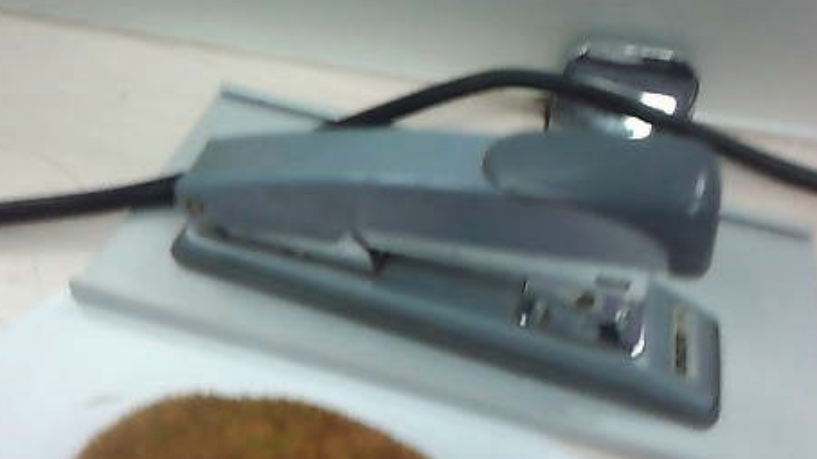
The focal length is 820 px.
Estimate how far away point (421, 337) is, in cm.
19.5
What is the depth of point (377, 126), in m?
0.249
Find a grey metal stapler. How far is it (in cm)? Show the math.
Location: (517, 251)
Edges: (212, 140), (659, 272)
Span in pixels = √((659 − 212)² + (272 − 140)²) = 466 px
True span ≈ 10.8 cm
Depth = focal length × true span / span in pixels = 820 × 10.8 / 466 = 19.0 cm
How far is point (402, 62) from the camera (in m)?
0.277
